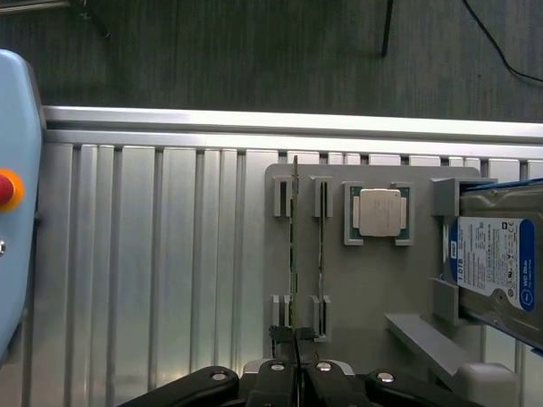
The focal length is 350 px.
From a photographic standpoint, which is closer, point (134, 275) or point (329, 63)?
point (134, 275)

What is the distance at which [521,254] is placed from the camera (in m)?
0.226

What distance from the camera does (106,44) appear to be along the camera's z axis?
1.176 m

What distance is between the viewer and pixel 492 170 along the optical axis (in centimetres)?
34.2

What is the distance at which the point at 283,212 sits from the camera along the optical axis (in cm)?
32.4

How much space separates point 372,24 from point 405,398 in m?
1.330

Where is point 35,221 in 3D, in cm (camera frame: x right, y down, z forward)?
(-22.5, 1.8, 33.5)

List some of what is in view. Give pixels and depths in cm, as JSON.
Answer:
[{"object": "blue-labelled hard drive", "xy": [499, 266], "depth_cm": 24.6}, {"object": "silver CPU", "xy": [380, 212], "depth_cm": 31.9}, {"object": "grey holder tray", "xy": [347, 293], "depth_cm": 32.9}, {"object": "teach pendant", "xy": [8, 212], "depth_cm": 30.4}, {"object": "slatted metal table", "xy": [152, 257], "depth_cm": 33.7}]

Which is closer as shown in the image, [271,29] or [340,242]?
[340,242]

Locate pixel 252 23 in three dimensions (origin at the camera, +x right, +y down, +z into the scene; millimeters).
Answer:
(-65, -608, 1188)

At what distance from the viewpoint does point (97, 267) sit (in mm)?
336

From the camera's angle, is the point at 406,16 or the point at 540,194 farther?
the point at 406,16

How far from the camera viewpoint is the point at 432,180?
335 millimetres

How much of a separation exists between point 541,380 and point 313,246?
0.861 feet

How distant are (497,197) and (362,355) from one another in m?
0.184

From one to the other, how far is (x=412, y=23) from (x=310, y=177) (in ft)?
3.760

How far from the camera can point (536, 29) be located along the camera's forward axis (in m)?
1.216

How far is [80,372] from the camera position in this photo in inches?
13.11
